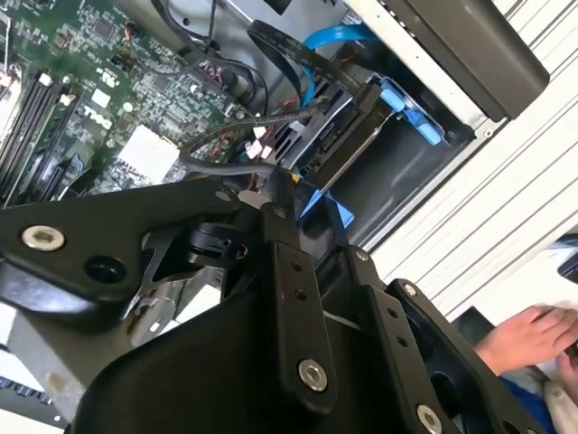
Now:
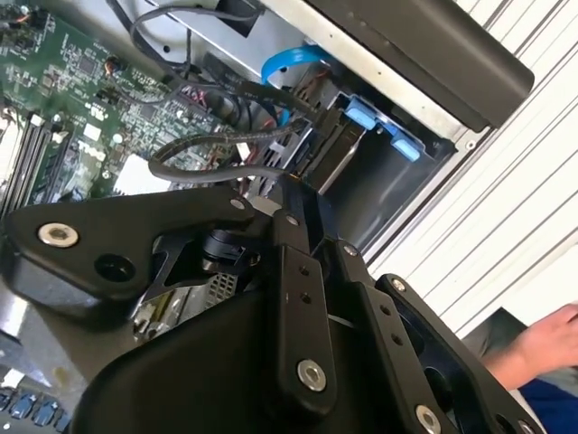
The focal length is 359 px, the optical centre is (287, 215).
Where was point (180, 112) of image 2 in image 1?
[194, 87]
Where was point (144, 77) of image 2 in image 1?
[162, 47]
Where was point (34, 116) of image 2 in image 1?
[43, 75]
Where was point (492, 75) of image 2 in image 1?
[515, 70]
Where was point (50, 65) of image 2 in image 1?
[64, 24]
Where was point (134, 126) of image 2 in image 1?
[145, 96]
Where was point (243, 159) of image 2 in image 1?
[258, 137]
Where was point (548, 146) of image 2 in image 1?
[534, 153]
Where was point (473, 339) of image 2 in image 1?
hidden
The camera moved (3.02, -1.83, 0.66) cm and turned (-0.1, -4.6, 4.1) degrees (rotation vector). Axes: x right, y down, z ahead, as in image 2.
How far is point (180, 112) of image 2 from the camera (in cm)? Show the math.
Same point in image 1: (194, 87)
Lens distortion: small
Corrected for the turn = (194, 87) rotated by (0.1, 4.6, -4.1) degrees = (215, 94)
Parallax in x = 215 − 180 = 35 px
Pixels from centre = 215 − 287 = -72 px
Depth = (focal length × move right − pixels from centre × move ahead) ÷ parallax = (359 × 3.02 − (-72) × 0.66) ÷ 35 = (1084.18 − (-47.52)) ÷ 35 = 1131.7 ÷ 35 = 32.3 cm
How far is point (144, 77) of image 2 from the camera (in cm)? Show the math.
Same point in image 1: (162, 47)
Lens distortion: small
Corrected for the turn = (162, 47) rotated by (0.1, 4.6, -4.1) degrees = (182, 59)
Parallax in x = 182 − 144 = 38 px
Pixels from centre = 182 − 287 = -105 px
Depth = (focal length × move right − pixels from centre × move ahead) ÷ parallax = (359 × 3.02 − (-105) × 0.66) ÷ 38 = (1084.18 − (-69.3)) ÷ 38 = 1153.48 ÷ 38 = 30.4 cm
